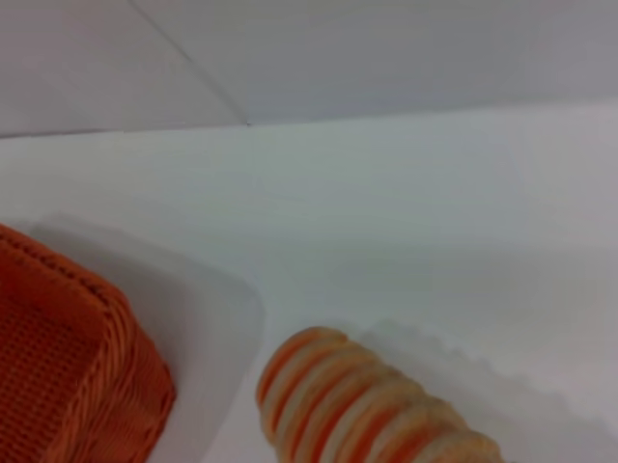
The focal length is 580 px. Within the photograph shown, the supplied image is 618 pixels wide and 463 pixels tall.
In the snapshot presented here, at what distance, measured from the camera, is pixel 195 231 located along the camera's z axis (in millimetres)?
437

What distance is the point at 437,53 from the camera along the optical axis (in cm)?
33.0

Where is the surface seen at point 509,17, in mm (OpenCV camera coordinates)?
(96, -107, 293)

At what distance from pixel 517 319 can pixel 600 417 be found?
0.189 feet

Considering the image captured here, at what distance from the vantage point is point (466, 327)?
1.011 feet

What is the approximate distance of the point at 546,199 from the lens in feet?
1.046

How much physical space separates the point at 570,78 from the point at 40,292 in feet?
1.157

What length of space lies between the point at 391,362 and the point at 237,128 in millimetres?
238

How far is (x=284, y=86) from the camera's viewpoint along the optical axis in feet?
1.312

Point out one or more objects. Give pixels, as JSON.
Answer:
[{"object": "bread", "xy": [357, 406]}]

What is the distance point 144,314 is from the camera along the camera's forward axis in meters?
0.423

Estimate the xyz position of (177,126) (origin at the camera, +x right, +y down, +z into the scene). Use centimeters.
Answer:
(-11.8, -9.0, 49.8)

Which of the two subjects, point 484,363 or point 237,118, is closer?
point 484,363

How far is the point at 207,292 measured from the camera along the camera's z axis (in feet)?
1.326

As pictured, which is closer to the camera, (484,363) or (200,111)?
(484,363)

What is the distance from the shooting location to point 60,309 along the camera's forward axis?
15.35 inches

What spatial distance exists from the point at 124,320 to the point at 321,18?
0.641 ft
